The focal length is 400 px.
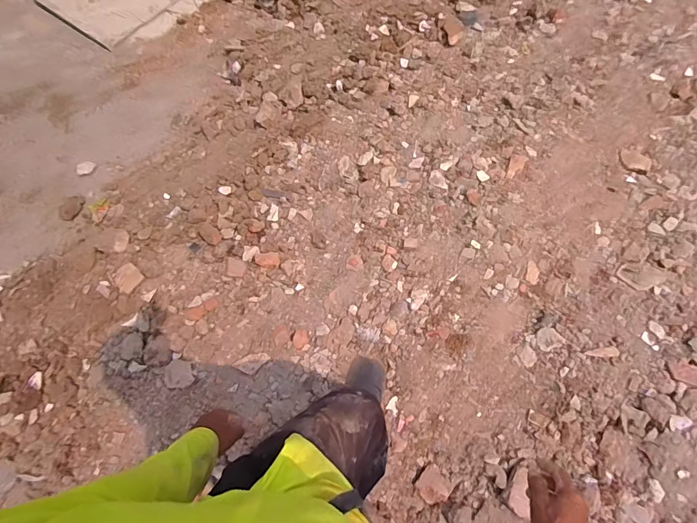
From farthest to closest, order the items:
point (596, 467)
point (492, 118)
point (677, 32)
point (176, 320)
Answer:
point (677, 32)
point (492, 118)
point (176, 320)
point (596, 467)

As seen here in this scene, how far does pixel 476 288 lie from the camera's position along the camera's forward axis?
1.493m

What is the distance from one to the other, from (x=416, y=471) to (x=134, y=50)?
7.516ft

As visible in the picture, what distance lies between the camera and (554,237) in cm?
158.0

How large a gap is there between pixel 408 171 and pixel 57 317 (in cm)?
148.0

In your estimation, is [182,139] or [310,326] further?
[182,139]

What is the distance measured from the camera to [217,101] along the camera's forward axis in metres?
1.900

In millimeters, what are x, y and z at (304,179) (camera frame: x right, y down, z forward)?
(-189, -348, 1721)

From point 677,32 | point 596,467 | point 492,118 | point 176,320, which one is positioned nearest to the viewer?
point 596,467

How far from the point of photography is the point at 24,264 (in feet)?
5.224

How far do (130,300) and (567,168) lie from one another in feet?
6.005

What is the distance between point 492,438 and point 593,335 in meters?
0.514

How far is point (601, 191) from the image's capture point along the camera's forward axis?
166.1 cm

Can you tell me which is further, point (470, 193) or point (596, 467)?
point (470, 193)

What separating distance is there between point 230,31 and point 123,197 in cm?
104.3

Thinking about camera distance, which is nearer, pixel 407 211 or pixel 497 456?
pixel 497 456

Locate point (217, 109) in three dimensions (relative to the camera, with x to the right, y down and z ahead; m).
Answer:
(-0.609, -0.702, 1.875)

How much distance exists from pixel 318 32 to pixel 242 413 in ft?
5.868

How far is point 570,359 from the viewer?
1.384 metres

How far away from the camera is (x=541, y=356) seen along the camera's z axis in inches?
55.14

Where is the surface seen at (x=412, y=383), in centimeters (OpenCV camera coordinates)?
(21.9, 41.6, 138.3)

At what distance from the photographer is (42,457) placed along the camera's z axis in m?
1.380

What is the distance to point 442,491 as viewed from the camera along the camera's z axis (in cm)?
126.2
